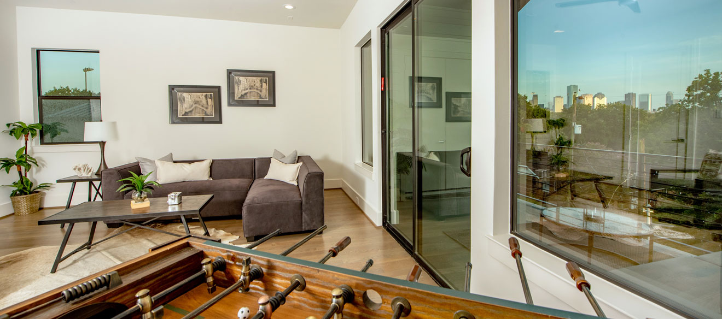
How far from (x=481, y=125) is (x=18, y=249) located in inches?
158

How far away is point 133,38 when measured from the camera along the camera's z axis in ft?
15.4

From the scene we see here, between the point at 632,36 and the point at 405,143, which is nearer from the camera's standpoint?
the point at 632,36

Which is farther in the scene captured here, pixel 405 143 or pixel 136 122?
pixel 136 122

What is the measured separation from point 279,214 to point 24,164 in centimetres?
360

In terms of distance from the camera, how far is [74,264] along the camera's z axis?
8.68 ft

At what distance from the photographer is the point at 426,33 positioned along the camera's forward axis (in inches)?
97.7

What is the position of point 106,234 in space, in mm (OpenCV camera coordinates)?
(-2606, 770, 3381)

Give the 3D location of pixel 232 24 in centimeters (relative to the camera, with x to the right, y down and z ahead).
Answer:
(-197, -207, 506)

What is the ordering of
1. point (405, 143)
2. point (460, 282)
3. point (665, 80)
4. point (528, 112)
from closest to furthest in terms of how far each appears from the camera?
point (665, 80) → point (528, 112) → point (460, 282) → point (405, 143)

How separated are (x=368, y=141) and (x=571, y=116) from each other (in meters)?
3.01

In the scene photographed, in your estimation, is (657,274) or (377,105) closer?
(657,274)

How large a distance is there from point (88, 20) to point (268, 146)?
115 inches

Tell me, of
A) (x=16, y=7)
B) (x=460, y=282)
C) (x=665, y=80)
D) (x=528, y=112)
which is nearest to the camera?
(x=665, y=80)

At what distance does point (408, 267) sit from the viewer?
253 centimetres

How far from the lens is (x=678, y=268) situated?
0.90m

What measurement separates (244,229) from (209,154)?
2374 mm

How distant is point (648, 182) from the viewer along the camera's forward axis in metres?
0.97

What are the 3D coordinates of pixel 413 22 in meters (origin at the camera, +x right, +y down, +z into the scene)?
(0.43, -1.11, 2.67)

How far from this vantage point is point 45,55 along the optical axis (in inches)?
178

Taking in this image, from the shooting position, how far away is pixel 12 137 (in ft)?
14.1

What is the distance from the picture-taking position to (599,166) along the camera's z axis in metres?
1.13

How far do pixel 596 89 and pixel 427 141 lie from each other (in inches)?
57.1
